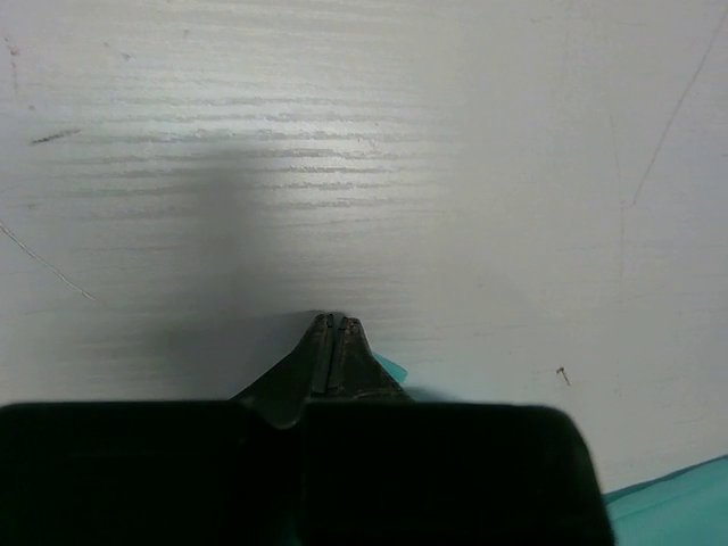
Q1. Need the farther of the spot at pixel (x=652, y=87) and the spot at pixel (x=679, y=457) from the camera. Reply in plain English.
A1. Between the spot at pixel (x=652, y=87) and the spot at pixel (x=679, y=457), the more distant from the lens is the spot at pixel (x=679, y=457).

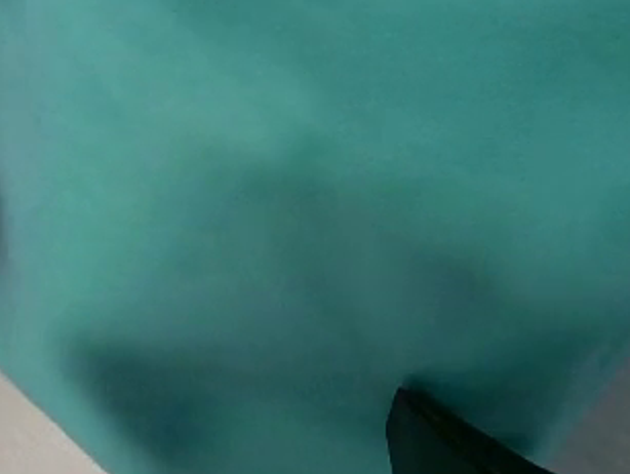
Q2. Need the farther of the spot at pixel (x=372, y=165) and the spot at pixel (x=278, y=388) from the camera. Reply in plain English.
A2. Between the spot at pixel (x=372, y=165) and the spot at pixel (x=278, y=388), the more distant from the lens is the spot at pixel (x=278, y=388).

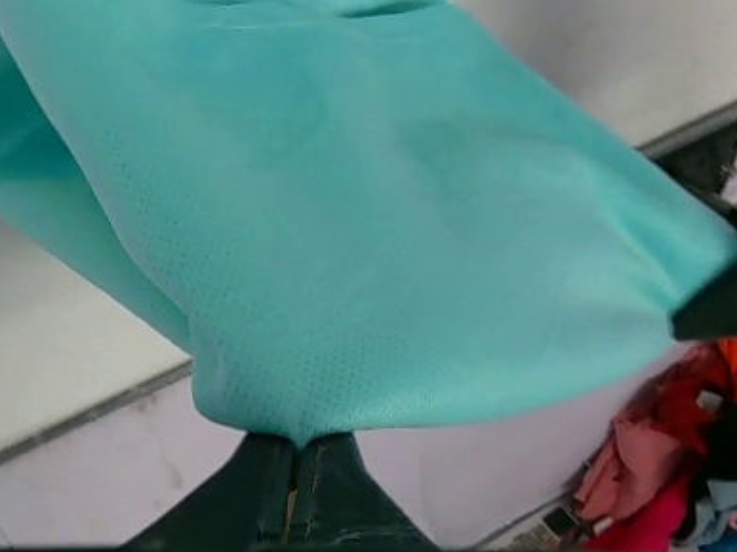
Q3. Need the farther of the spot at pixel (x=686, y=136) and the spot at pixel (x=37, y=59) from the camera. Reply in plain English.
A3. Between the spot at pixel (x=686, y=136) and the spot at pixel (x=37, y=59), the more distant from the lens is the spot at pixel (x=686, y=136).

